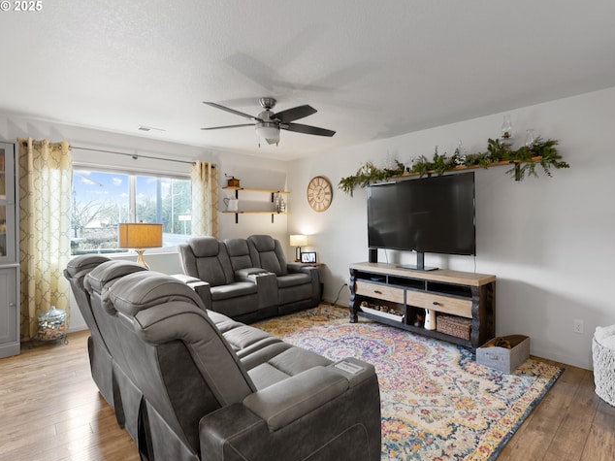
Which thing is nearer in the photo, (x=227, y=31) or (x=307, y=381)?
(x=307, y=381)

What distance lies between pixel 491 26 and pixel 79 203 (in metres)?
4.57

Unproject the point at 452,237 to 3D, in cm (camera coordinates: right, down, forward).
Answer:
(154, 7, 352)

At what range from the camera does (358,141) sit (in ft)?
15.2

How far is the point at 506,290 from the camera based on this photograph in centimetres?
340

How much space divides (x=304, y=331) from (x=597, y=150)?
3325mm

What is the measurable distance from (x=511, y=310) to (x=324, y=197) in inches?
117

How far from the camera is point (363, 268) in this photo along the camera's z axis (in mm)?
4114

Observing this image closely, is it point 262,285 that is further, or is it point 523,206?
point 262,285

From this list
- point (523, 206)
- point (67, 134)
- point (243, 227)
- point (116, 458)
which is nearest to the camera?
point (116, 458)

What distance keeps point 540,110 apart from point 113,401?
4.24 m

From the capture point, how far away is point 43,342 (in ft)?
11.8

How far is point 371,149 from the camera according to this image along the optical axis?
4.66 m

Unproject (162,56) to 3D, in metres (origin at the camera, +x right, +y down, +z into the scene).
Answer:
(-1.00, -1.19, 2.29)

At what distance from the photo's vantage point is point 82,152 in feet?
13.2

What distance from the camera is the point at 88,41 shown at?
209 centimetres

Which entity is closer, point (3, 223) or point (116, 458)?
point (116, 458)

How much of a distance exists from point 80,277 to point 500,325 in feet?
12.1

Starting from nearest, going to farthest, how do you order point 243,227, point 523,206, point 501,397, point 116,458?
point 116,458
point 501,397
point 523,206
point 243,227

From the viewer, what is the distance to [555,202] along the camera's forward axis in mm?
3095

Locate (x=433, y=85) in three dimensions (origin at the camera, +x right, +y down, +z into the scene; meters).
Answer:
(1.05, -1.21, 2.77)

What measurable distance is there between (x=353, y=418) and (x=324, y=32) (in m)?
2.06

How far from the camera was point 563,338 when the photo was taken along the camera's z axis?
3050 mm
